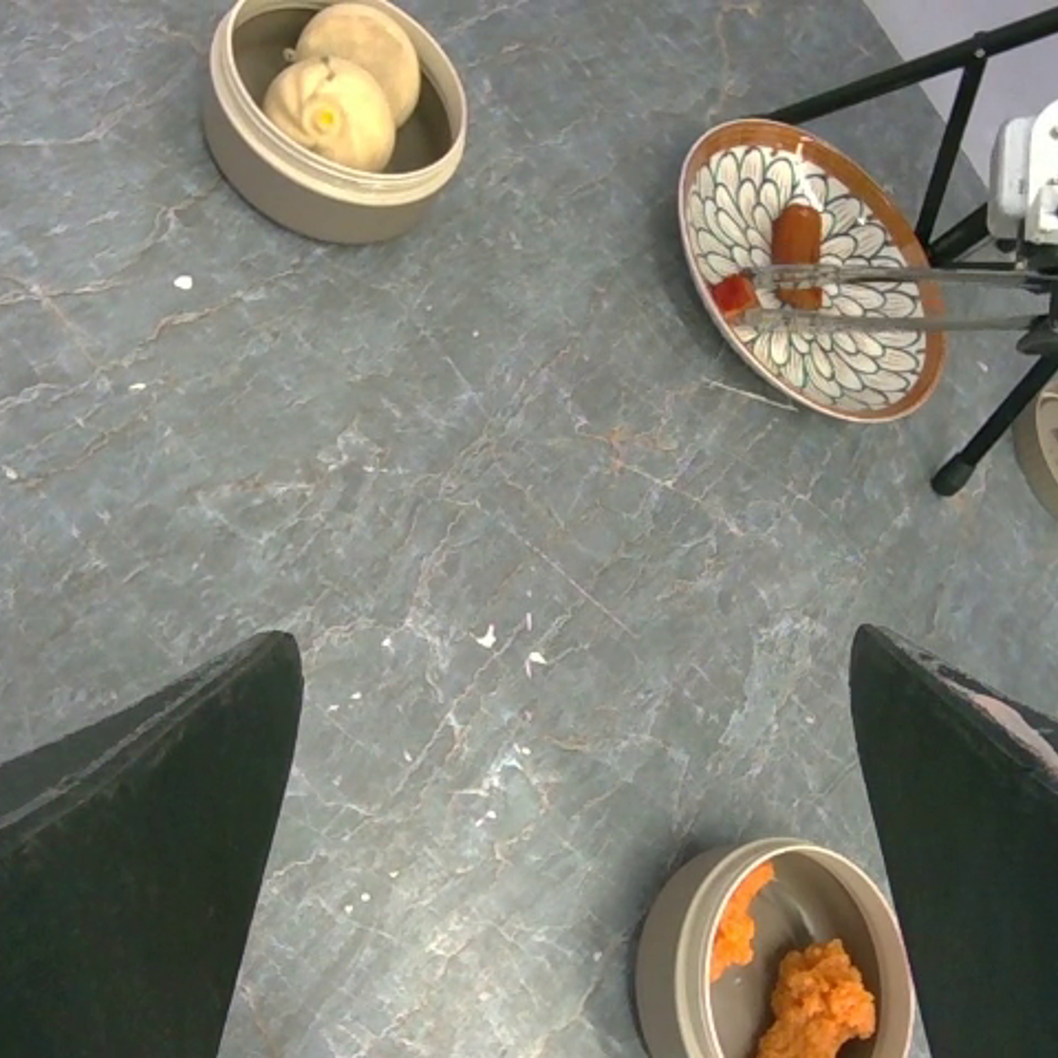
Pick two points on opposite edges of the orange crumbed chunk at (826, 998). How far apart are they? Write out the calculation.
Actual size ≈ 4.3 cm
Edges: (772, 998), (873, 998)
Size in the image = 873 - 772 = 101 px
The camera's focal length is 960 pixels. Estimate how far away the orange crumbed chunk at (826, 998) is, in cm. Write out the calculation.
Depth = focal length × actual size / size in the image = 960 × 4.3 / 101 = 40.9 cm
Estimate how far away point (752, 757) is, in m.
0.473
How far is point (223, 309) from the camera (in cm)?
41.6
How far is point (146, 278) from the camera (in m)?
0.403
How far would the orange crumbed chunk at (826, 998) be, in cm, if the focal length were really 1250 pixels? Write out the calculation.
Depth = focal length × actual size / size in the image = 1250 × 4.3 / 101 = 53.2 cm
